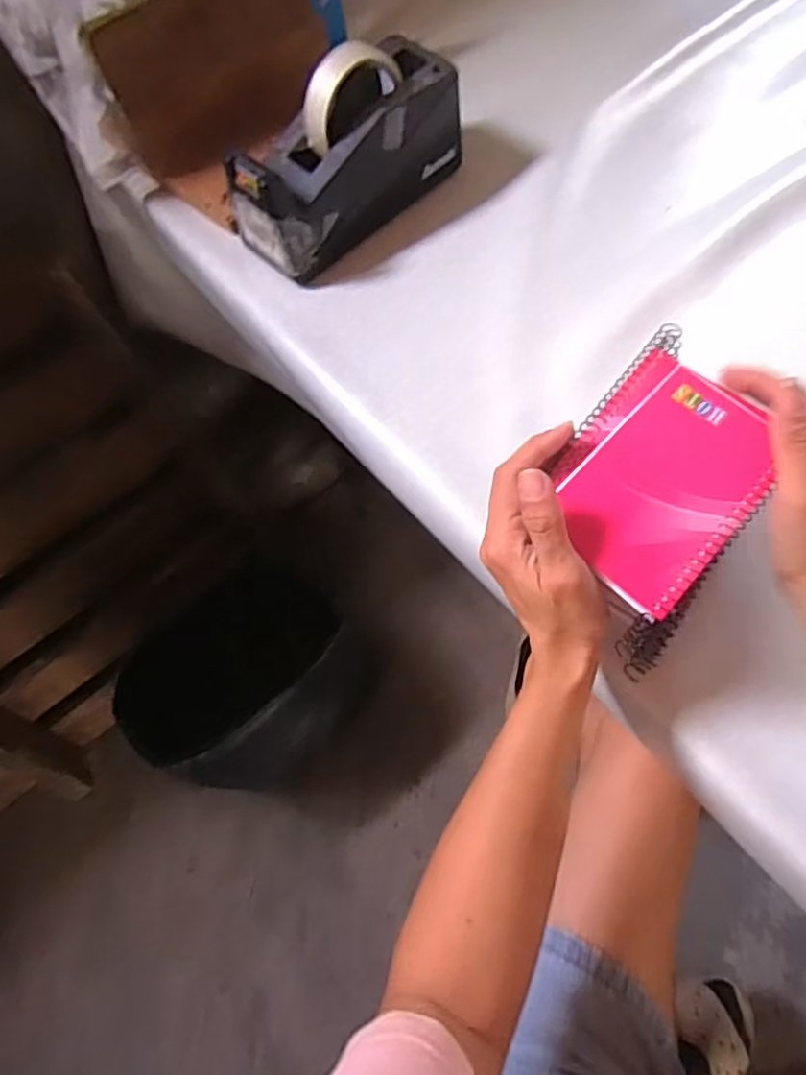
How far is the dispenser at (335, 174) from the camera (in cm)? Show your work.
Edge pixels: (252, 251), (445, 58)
True size ≈ 22.0 cm
Size in the image = √((445 - 252)² + (251 - 58)²) = 273 px
Focal length ≈ 670 px
Depth = focal length × true size / size in the image = 670 × 22.0 / 273 = 54.0 cm
